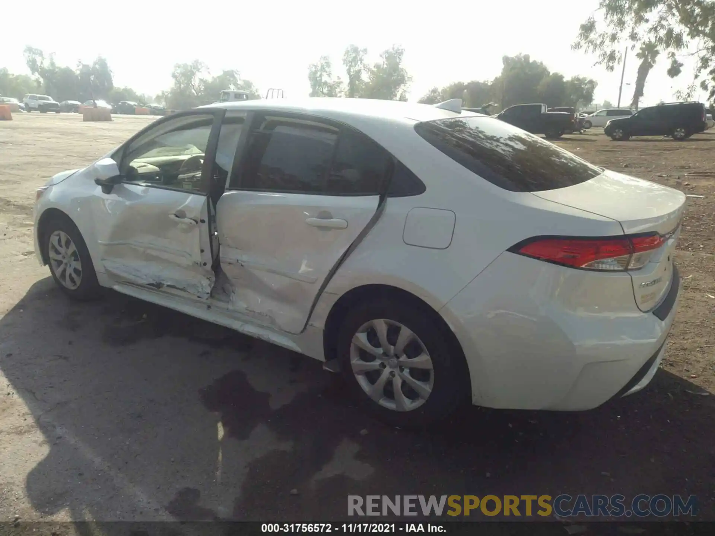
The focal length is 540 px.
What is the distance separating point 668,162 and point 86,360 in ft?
49.6

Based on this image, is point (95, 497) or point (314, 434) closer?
point (95, 497)

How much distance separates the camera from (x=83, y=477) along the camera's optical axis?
8.20ft

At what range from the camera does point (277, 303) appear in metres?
3.17

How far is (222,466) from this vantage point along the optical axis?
258cm

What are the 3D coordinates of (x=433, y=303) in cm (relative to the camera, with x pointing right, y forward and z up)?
(35, 249, -17)

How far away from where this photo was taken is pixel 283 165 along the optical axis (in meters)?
3.13

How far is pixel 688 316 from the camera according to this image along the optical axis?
4117 mm

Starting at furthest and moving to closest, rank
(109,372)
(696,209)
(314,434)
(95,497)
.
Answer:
(696,209) > (109,372) > (314,434) > (95,497)

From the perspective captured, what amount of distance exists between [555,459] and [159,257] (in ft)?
9.15

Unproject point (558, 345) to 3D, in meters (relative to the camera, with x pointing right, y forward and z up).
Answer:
(0.86, 2.29, -0.33)

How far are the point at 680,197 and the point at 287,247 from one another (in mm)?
2179

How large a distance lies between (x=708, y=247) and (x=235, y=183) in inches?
210

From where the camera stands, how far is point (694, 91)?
920 inches

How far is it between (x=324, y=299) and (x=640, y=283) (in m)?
1.54

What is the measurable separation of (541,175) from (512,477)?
151 cm

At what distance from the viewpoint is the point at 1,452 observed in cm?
266

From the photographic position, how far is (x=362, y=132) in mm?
2893

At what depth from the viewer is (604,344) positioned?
2.29 metres

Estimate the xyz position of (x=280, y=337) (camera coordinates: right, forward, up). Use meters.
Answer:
(-0.46, 3.21, -0.42)

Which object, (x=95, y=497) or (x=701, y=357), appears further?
(x=701, y=357)

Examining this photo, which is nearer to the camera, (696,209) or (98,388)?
(98,388)

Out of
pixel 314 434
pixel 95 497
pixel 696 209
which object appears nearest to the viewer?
pixel 95 497
